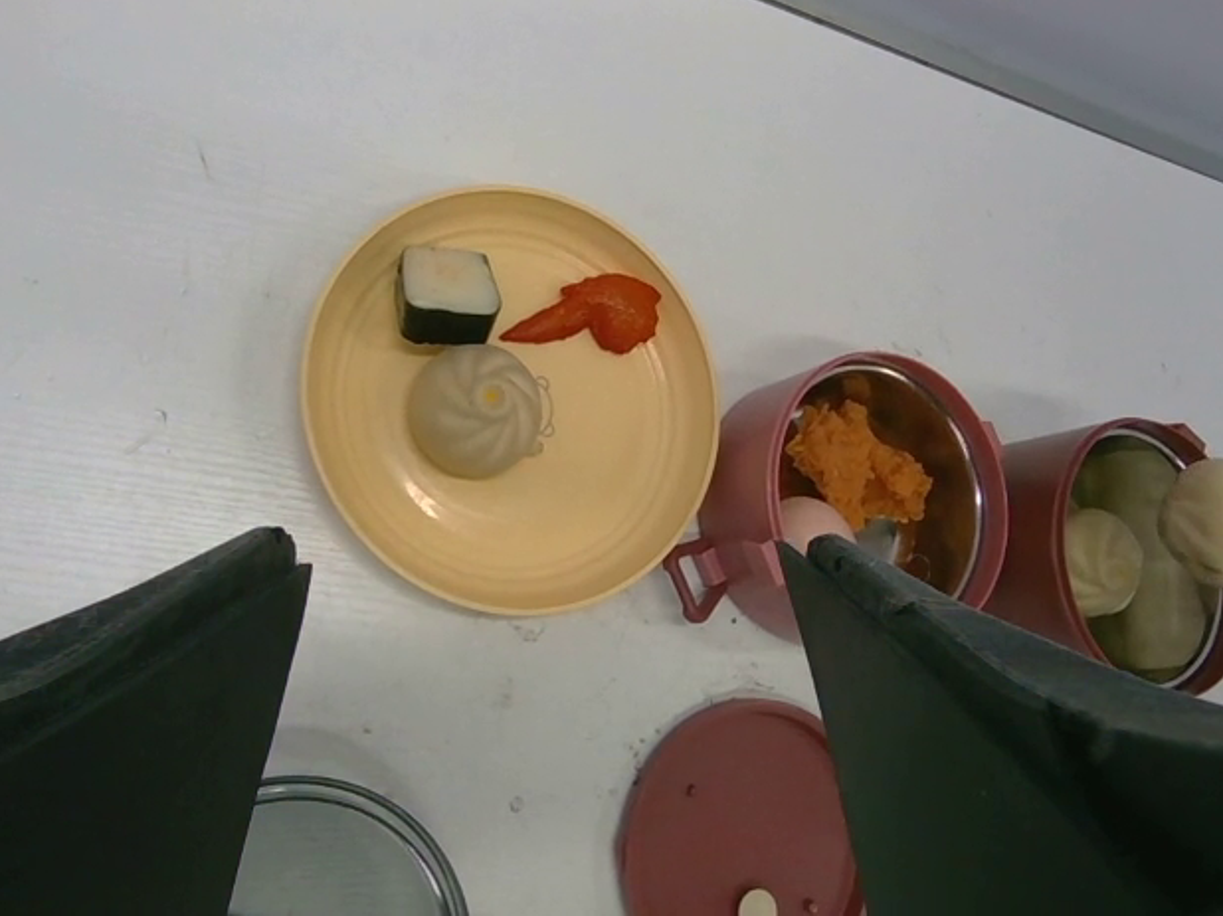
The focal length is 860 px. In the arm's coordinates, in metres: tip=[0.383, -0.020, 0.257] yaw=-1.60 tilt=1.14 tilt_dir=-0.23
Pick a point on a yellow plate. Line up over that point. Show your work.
Yellow plate: at (527, 541)
Going straight down, the gripper lands at: (348, 598)
Offset right in the image: about 0.079 m
Offset up in the image: about 0.028 m
Image right, in the arm's axes = (cos(yaw), sin(yaw)) = (cos(-1.60), sin(-1.60)) = (-0.029, -1.000)
Image up, in the arm's axes = (-sin(yaw), cos(yaw)) = (1.000, -0.029)
Move = offset right * image right + offset up * image up = 0.079 * (-0.029, -1.000) + 0.028 * (1.000, -0.029) = (0.026, -0.080) m
Goal = tip + move = (0.383, -0.020) + (0.026, -0.080) = (0.409, -0.100) m
Length of the move = sqrt(0.026^2 + (-0.080)^2) = 0.084 m
Lined up before the move (within 0.02 m)? 0.084 >= 0.02, so no
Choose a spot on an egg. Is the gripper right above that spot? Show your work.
Egg: at (818, 511)
Going straight down, the gripper lands at: (348, 598)
Offset right in the image: about 0.217 m
Offset up in the image: about 0.045 m
Image right, in the arm's axes = (cos(yaw), sin(yaw)) = (cos(-1.60), sin(-1.60)) = (-0.029, -1.000)
Image up, in the arm's axes = (-sin(yaw), cos(yaw)) = (1.000, -0.029)
Move = offset right * image right + offset up * image up = 0.217 * (-0.029, -1.000) + 0.045 * (1.000, -0.029) = (0.039, -0.218) m
Goal = tip + move = (0.383, -0.020) + (0.039, -0.218) = (0.422, -0.238) m
Length of the move = sqrt(0.039^2 + (-0.218)^2) = 0.221 m
Lined up (within 0.02 m)? 0.221 >= 0.02, so no
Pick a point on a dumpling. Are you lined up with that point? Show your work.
Dumpling: at (473, 400)
Going straight down, the gripper lands at: (348, 598)
Offset right in the image: about 0.042 m
Offset up in the image: about 0.083 m
Image right, in the arm's axes = (cos(yaw), sin(yaw)) = (cos(-1.60), sin(-1.60)) = (-0.029, -1.000)
Image up, in the arm's axes = (-sin(yaw), cos(yaw)) = (1.000, -0.029)
Move = offset right * image right + offset up * image up = 0.042 * (-0.029, -1.000) + 0.083 * (1.000, -0.029) = (0.082, -0.044) m
Goal = tip + move = (0.383, -0.020) + (0.082, -0.044) = (0.465, -0.064) m
Length of the move = sqrt(0.082^2 + (-0.044)^2) = 0.093 m
Lined up (within 0.02 m)? 0.093 >= 0.02, so no
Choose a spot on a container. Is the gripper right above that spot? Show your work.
Container: at (950, 549)
Going straight down, the gripper lands at: (348, 598)
Offset right in the image: about 0.301 m
Offset up in the image: about 0.031 m
Image right, in the arm's axes = (cos(yaw), sin(yaw)) = (cos(-1.60), sin(-1.60)) = (-0.029, -1.000)
Image up, in the arm's axes = (-sin(yaw), cos(yaw)) = (1.000, -0.029)
Move = offset right * image right + offset up * image up = 0.301 * (-0.029, -1.000) + 0.031 * (1.000, -0.029) = (0.022, -0.302) m
Goal = tip + move = (0.383, -0.020) + (0.022, -0.302) = (0.405, -0.322) m
Length of the move = sqrt(0.022^2 + (-0.302)^2) = 0.303 m
Lined up (within 0.02 m)? 0.303 >= 0.02, so no
